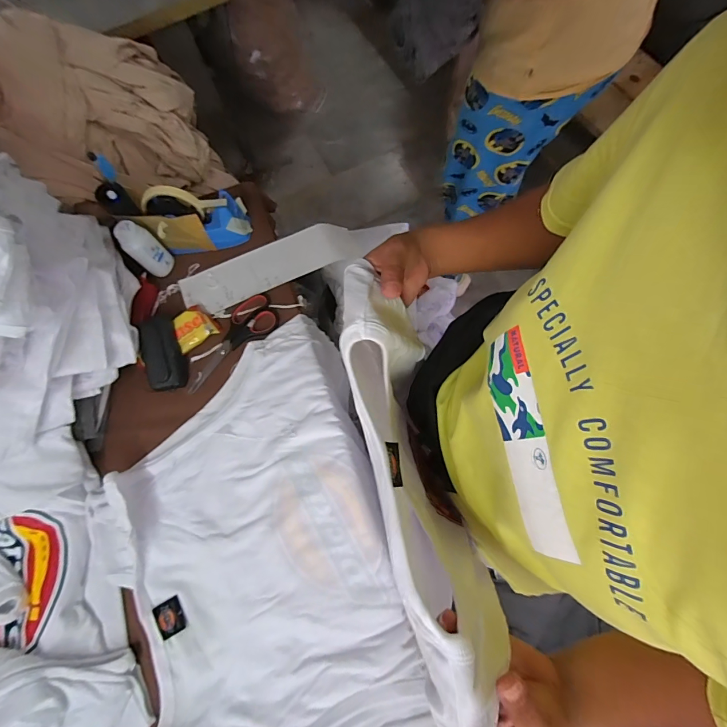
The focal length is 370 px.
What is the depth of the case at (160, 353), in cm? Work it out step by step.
Edges: (149, 317), (174, 389)
Real size ≈ 11.6 cm
Size in pixels = sqrt((174 - 149)^2 + (389 - 317)^2) = 76 px
Distance from the camera = focal length * real size / size in pixels = 370 * 11.6 / 76 = 56.5 cm
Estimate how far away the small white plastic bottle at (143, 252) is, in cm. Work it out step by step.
Edges: (115, 224), (170, 272)
Real size ≈ 11.6 cm
Size in pixels = sqrt((170 - 115)^2 + (272 - 224)^2) = 73 px
Distance from the camera = focal length * real size / size in pixels = 370 * 11.6 / 73 = 58.8 cm
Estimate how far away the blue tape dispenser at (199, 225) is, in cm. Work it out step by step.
Edges: (136, 217), (252, 227)
Real size ≈ 18.7 cm
Size in pixels = sqrt((252 - 136)^2 + (227 - 217)^2) = 116 px
Distance from the camera = focal length * real size / size in pixels = 370 * 18.7 / 116 = 59.6 cm
